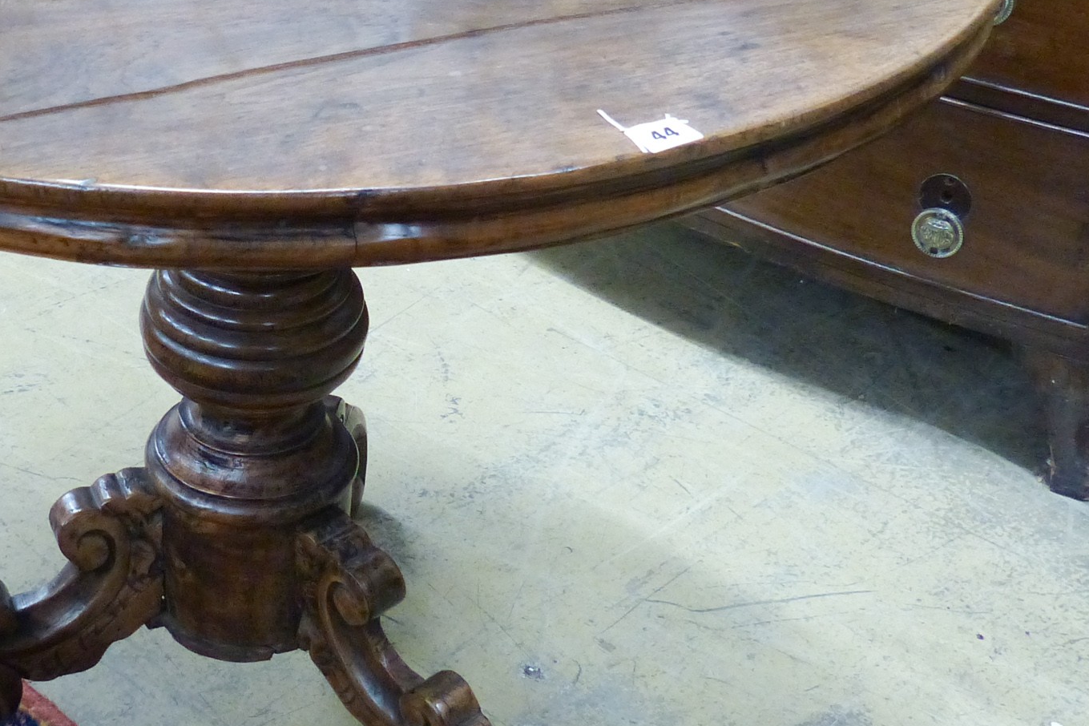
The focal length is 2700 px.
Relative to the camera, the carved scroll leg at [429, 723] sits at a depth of 2.0m.
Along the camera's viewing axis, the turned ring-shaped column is 2.0m out.
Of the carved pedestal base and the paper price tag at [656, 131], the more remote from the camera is the carved pedestal base.
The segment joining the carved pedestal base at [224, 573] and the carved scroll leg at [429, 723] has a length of 0.2m.
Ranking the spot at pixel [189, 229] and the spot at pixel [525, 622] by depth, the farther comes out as the spot at pixel [525, 622].
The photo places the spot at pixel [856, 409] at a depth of 2.6m.
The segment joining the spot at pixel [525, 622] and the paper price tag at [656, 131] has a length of 0.9m.
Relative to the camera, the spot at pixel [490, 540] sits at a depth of 2.4m.
